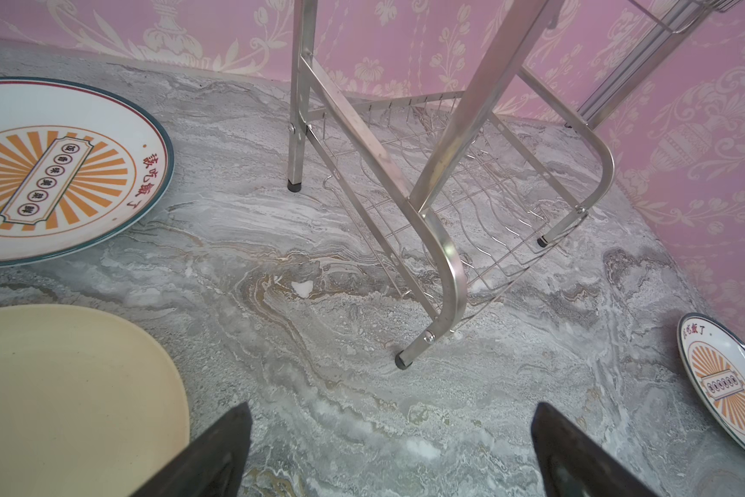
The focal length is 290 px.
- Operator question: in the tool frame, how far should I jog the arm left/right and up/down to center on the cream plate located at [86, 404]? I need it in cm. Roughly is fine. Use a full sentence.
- To center the cream plate located at [86, 404] on the tool axis, the gripper moves 21 centimetres left and 9 centimetres down.
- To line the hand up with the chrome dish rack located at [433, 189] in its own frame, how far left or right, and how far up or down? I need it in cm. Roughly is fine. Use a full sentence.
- The in-plane displacement from the gripper axis to the chrome dish rack located at [433, 189] amounts to 2 centimetres right and 4 centimetres up.
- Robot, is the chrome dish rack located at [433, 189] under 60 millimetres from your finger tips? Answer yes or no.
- no
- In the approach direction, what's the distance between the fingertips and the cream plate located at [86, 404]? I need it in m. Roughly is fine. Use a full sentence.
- The forward offset of the cream plate located at [86, 404] from the gripper's fingertips along the approach axis is 0.07 metres.
